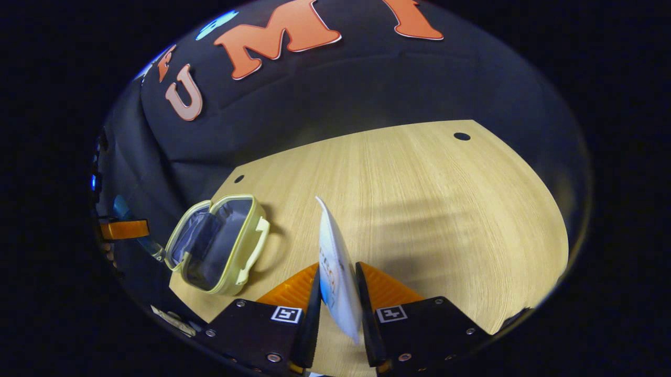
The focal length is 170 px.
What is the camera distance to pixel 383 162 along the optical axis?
0.412 meters

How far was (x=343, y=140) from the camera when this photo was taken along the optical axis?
22.11 inches

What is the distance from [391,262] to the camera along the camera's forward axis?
0.229 metres

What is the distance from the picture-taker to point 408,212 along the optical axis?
0.934ft

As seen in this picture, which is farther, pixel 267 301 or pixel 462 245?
pixel 462 245

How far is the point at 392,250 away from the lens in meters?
0.245

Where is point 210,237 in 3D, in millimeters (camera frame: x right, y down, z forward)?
(-337, 133, 348)

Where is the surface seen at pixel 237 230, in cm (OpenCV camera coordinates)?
(-25.5, 10.8, 37.2)

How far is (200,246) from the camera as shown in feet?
1.002

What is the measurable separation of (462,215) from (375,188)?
0.639ft

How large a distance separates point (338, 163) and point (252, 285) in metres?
0.414

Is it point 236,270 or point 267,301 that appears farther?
point 236,270

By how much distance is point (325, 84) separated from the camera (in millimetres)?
389

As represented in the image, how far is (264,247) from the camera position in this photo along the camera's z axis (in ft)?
1.061

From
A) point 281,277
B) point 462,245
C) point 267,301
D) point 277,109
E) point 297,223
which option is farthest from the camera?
point 277,109

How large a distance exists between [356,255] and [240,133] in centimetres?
62.1

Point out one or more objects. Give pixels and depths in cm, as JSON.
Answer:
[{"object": "white tube", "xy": [335, 266], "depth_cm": 9.7}]

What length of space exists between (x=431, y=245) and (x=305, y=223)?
0.248 meters
